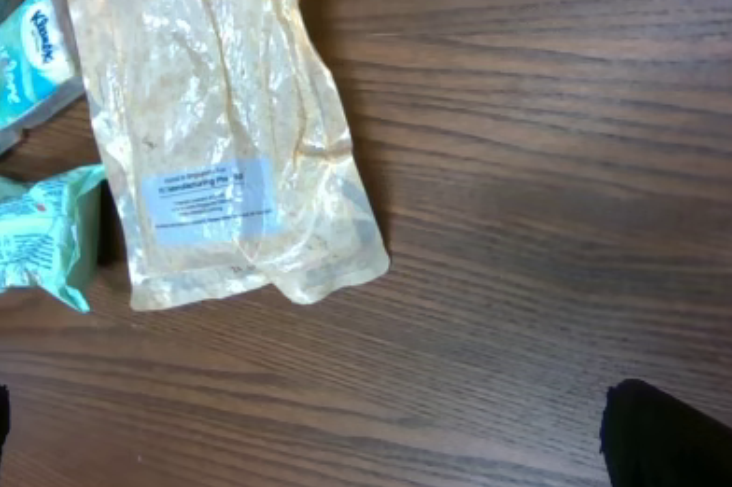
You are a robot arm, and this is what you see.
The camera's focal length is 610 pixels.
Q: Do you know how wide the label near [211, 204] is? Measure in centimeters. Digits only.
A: 3.2
